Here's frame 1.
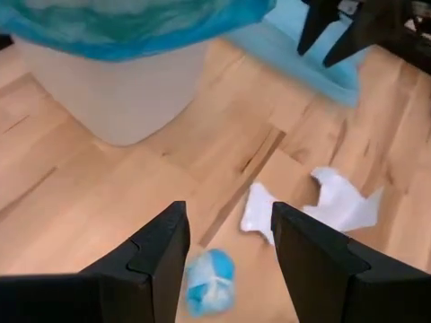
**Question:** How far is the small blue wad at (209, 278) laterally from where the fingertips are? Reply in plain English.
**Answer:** To be in line with the small blue wad at (209, 278), the fingertips should slide 0.006 metres to the left.

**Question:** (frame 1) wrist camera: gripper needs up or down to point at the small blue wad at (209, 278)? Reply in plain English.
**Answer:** In the wrist camera frame, the gripper points at the small blue wad at (209, 278) by going down.

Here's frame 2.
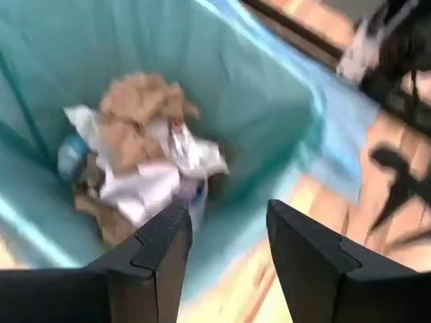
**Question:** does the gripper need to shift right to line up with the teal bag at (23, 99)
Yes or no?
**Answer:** no

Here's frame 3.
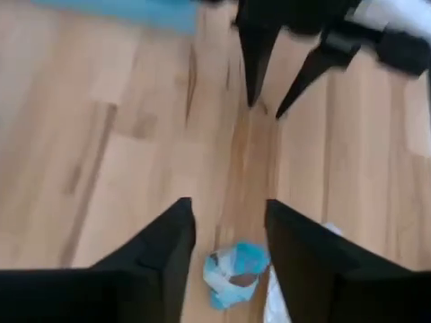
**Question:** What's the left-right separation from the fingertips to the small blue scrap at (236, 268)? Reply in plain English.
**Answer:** The sideways correction needed to align the end effector with the small blue scrap at (236, 268) is 0.015 metres to the right.

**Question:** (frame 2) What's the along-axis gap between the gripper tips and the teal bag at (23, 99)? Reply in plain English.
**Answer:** Counting only the direction the gripper points, the teal bag at (23, 99) is ahead of the jaw tips by 0.157 metres.

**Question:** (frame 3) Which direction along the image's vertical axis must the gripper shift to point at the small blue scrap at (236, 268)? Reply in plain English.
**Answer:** To be aimed dead at the small blue scrap at (236, 268), I should move in my camera view down.

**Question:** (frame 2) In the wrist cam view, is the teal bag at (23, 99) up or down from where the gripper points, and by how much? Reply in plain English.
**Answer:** The end-effector-frame vertical offset from the gripper line to the teal bag at (23, 99) comes out to 0.023 metres up.

